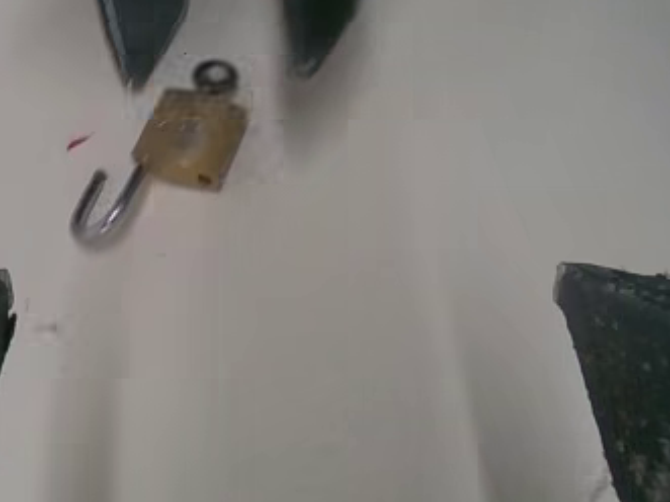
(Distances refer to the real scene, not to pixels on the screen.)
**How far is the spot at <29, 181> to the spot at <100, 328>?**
Estimated: 2.0 in.

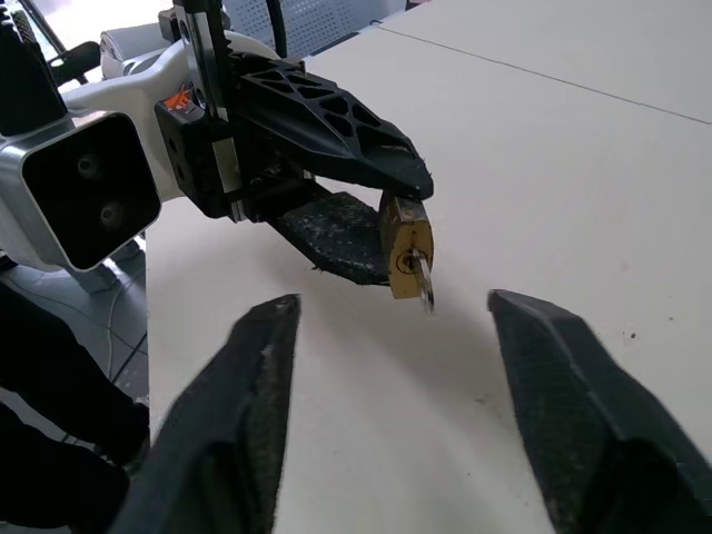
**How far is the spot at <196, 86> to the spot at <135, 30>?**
Estimated: 2.2 in.

